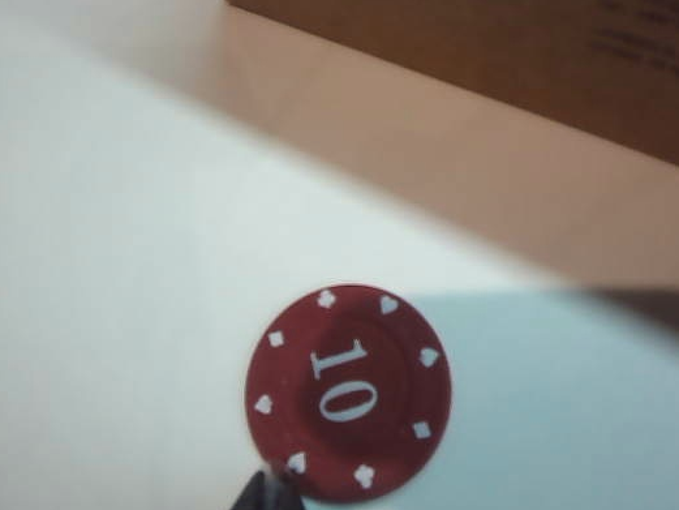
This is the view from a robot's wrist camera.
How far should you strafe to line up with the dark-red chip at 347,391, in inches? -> right 0.5 inches
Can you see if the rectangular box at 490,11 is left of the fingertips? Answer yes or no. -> no
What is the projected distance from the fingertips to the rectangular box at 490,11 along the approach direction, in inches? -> 1.6 inches
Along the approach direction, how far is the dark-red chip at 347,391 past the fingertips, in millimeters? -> 16 millimeters
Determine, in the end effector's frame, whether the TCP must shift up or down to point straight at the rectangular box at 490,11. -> up
